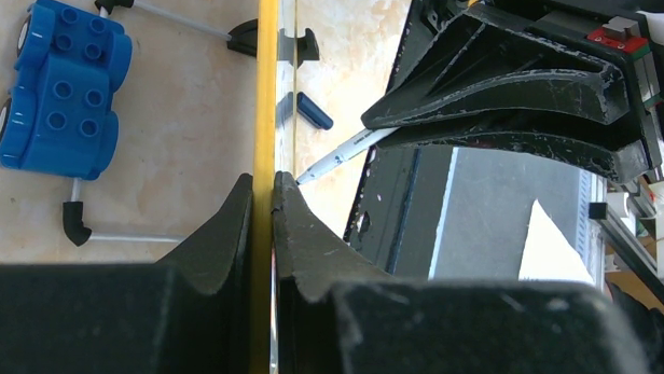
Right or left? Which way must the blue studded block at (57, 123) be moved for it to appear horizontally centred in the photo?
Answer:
right
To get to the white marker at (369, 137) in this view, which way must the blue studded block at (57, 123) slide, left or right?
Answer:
right
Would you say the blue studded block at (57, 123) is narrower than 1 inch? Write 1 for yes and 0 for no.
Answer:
0
